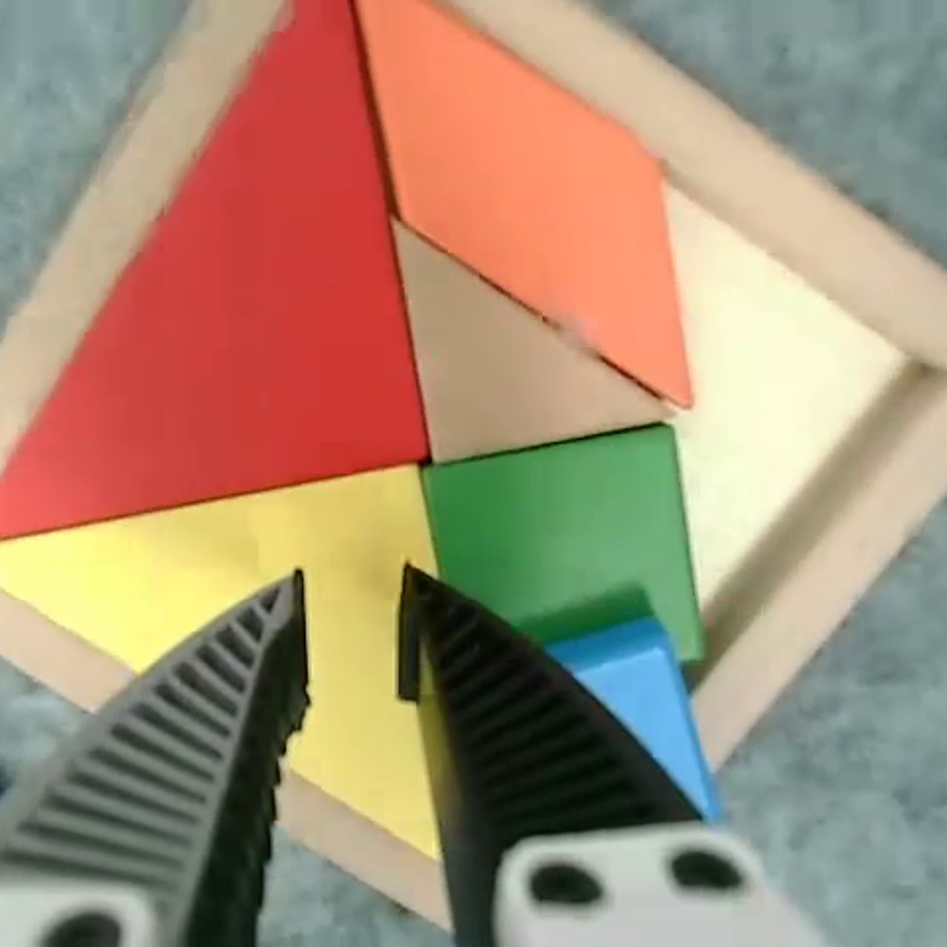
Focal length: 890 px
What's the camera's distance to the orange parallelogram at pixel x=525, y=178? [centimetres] Roughly 11.7 cm
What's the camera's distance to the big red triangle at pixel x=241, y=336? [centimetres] Roughly 12.2 cm
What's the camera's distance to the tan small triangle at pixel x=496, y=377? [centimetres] Roughly 12.2 cm
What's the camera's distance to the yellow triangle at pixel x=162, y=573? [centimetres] Roughly 12.9 cm
